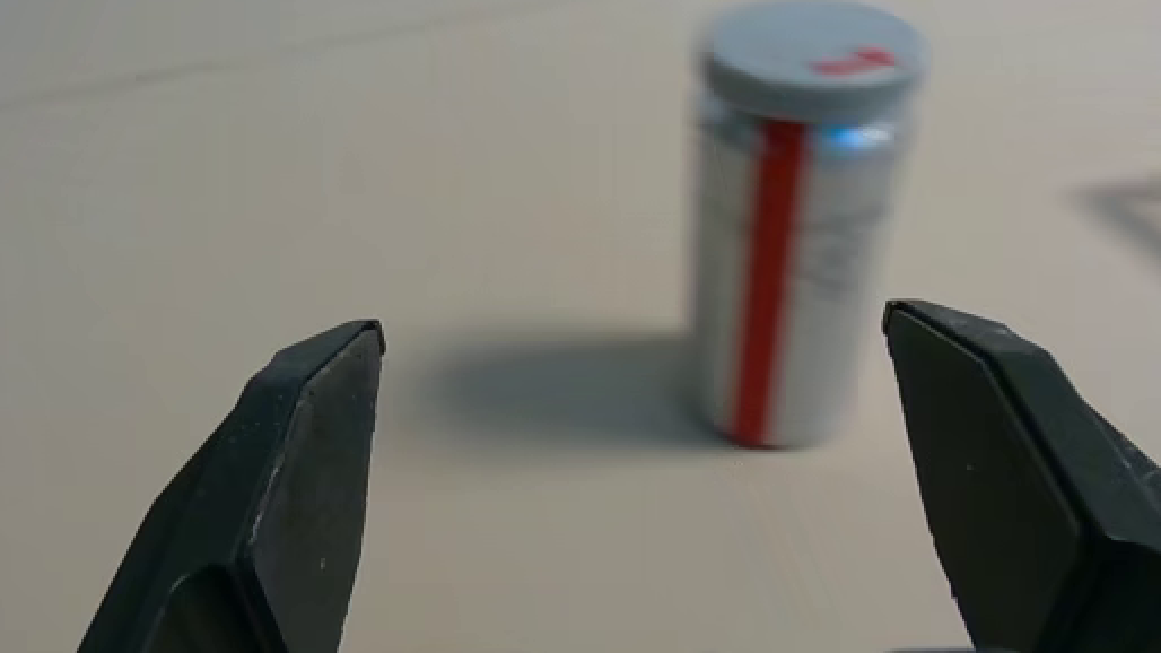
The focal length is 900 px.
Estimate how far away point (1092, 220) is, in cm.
33.5
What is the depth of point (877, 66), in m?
0.186
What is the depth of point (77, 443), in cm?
24.9
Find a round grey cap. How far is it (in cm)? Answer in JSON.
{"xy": [818, 62], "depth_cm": 18.7}
